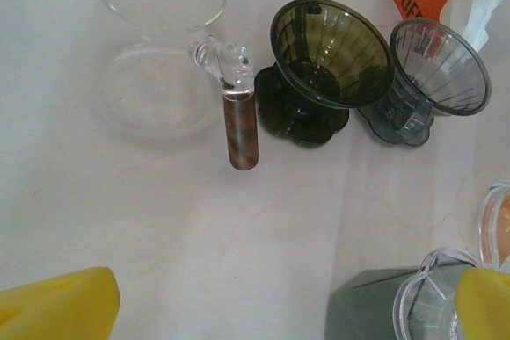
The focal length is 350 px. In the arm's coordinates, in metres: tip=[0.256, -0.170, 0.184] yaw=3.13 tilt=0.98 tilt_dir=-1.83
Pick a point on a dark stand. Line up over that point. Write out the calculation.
Dark stand: pixel (374, 320)
Spot straight below the gripper: (203, 318)
Error right in the picture ≈ 0.091 m
Error up in the picture ≈ -0.003 m
Picture right, in the arm's axes = (cos(yaw), sin(yaw)) = (cos(3.13), sin(3.13)) = (-1.000, 0.012)
Picture up, in the arm's axes = (-sin(yaw), cos(yaw)) = (-0.012, -1.000)
Move = error right × picture right + error up × picture up = 0.091 × (-1.000, 0.012) + (-0.003) × (-0.012, -1.000) = (-0.091, 0.004) m
Target = tip + move = (0.256, -0.170) + (-0.091, 0.004) = (0.165, -0.166) m
Distance to move = √((-0.091)² + 0.004²) = 0.091 m
Lined up already (within 0.02 m)? 0.091 ≥ 0.02, so no
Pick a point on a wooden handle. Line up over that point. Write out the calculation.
Wooden handle: pixel (239, 126)
Spot straight below the gripper: (203, 318)
Error right in the picture ≈ 0.004 m
Error up in the picture ≈ 0.112 m
Picture right, in the arm's axes = (cos(yaw), sin(yaw)) = (cos(3.13), sin(3.13)) = (-1.000, 0.012)
Picture up, in the arm's axes = (-sin(yaw), cos(yaw)) = (-0.012, -1.000)
Move = error right × picture right + error up × picture up = 0.004 × (-1.000, 0.012) + 0.112 × (-0.012, -1.000) = (-0.005, -0.112) m
Target = tip + move = (0.256, -0.170) + (-0.005, -0.112) = (0.251, -0.282) m
Distance to move = √((-0.005)² + (-0.112)²) = 0.112 m
Lined up already (within 0.02 m)? 0.112 ≥ 0.02, so no
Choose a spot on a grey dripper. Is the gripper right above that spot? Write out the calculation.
Grey dripper: pixel (439, 65)
Spot straight below the gripper: (203, 318)
Error right in the picture ≈ 0.203 m
Error up in the picture ≈ 0.231 m
Picture right, in the arm's axes = (cos(yaw), sin(yaw)) = (cos(3.13), sin(3.13)) = (-1.000, 0.012)
Picture up, in the arm's axes = (-sin(yaw), cos(yaw)) = (-0.012, -1.000)
Move = error right × picture right + error up × picture up = 0.203 × (-1.000, 0.012) + 0.231 × (-0.012, -1.000) = (-0.206, -0.229) m
Target = tip + move = (0.256, -0.170) + (-0.206, -0.229) = (0.050, -0.399) m
Distance to move = √((-0.206)² + (-0.229)²) = 0.308 m
Lined up (within 0.02 m)? 0.308 ≥ 0.02, so no
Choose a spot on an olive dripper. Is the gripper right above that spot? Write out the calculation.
Olive dripper: pixel (330, 44)
Spot straight below the gripper: (203, 318)
Error right in the picture ≈ 0.083 m
Error up in the picture ≈ 0.223 m
Picture right, in the arm's axes = (cos(yaw), sin(yaw)) = (cos(3.13), sin(3.13)) = (-1.000, 0.012)
Picture up, in the arm's axes = (-sin(yaw), cos(yaw)) = (-0.012, -1.000)
Move = error right × picture right + error up × picture up = 0.083 × (-1.000, 0.012) + 0.223 × (-0.012, -1.000) = (-0.086, -0.222) m
Target = tip + move = (0.256, -0.170) + (-0.086, -0.222) = (0.170, -0.392) m
Distance to move = √((-0.086)² + (-0.222)²) = 0.238 m
Lined up (within 0.02 m)? 0.238 ≥ 0.02, so no
